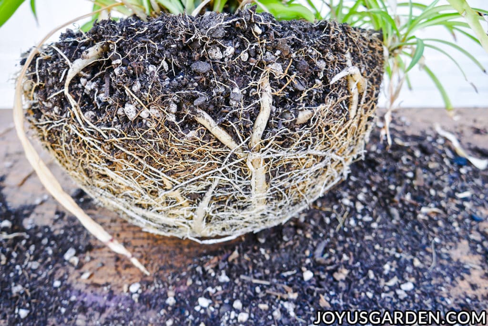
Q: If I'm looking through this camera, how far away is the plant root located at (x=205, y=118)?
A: 22.5 cm
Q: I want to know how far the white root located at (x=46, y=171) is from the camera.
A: 24.5 cm
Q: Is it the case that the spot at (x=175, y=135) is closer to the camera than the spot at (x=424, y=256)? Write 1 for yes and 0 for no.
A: 1
